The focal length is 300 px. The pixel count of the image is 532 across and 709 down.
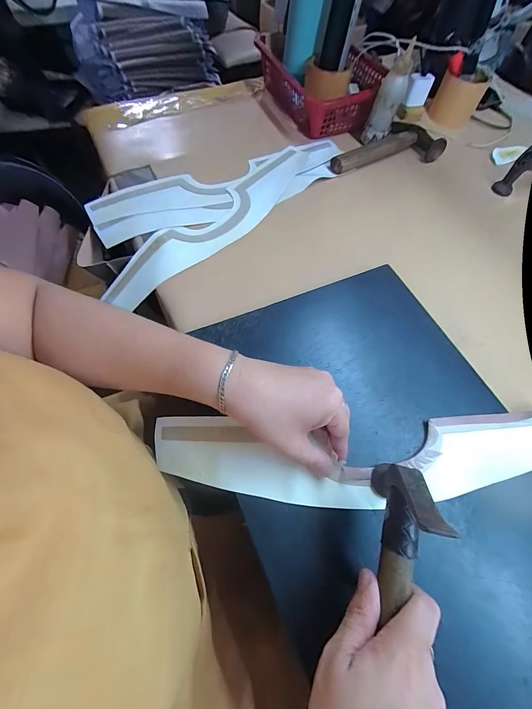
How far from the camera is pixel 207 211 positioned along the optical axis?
0.459 metres

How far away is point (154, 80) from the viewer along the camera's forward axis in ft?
2.941

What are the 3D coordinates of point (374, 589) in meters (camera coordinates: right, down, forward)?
(0.077, 0.165, 0.210)

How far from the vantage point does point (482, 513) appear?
0.914 feet

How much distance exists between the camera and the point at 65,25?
89.7 centimetres

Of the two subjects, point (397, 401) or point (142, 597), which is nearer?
point (142, 597)

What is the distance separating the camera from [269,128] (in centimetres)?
57.8

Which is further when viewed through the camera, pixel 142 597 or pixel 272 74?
pixel 272 74

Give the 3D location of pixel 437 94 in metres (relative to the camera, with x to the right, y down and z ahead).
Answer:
(0.333, -0.506, 0.580)

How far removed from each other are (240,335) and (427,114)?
622mm

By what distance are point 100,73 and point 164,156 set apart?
0.768 metres

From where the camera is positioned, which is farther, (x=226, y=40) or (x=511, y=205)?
(x=226, y=40)

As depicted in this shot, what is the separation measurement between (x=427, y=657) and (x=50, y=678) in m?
0.201

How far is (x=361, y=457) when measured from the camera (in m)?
0.297

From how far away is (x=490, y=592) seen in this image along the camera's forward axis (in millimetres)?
253

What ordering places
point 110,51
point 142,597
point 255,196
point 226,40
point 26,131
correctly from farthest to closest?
point 226,40, point 26,131, point 110,51, point 255,196, point 142,597

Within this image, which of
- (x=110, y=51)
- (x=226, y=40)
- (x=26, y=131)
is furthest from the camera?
(x=226, y=40)

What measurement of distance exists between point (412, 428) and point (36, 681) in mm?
315

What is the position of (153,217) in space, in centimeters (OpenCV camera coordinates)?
(-16.7, -20.4, 44.3)

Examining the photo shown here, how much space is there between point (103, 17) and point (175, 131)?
2.279 ft

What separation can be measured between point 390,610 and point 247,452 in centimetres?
15.4

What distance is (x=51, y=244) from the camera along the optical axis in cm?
66.5

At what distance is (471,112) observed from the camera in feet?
1.921
